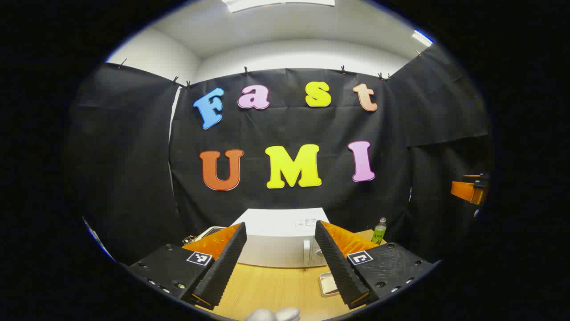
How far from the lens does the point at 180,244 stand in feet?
2.24

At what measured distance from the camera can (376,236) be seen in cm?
45.9

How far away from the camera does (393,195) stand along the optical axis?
2.371 feet

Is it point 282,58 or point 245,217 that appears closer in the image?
point 245,217

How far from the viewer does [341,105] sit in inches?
33.62

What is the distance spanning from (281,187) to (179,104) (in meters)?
1.04

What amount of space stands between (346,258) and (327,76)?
3.896ft

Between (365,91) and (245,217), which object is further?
(365,91)

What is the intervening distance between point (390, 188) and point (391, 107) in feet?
2.21

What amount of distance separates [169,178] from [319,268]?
3.476 feet

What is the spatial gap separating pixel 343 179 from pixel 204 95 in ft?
3.83

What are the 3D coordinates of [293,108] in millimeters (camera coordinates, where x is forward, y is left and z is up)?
(850, -56, 401)

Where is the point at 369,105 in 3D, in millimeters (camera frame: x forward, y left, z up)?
(821, -621, 477)

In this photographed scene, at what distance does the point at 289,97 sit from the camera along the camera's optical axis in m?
0.85

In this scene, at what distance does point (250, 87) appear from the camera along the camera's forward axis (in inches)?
33.09

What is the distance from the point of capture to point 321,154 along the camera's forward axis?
2.770 ft

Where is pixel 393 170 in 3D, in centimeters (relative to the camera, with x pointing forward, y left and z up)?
(74.1, -72.6, -5.5)

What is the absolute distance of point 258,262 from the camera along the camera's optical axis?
436 millimetres

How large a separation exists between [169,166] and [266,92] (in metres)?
0.90

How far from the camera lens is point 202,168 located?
2.643 ft

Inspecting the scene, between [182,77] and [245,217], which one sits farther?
[182,77]
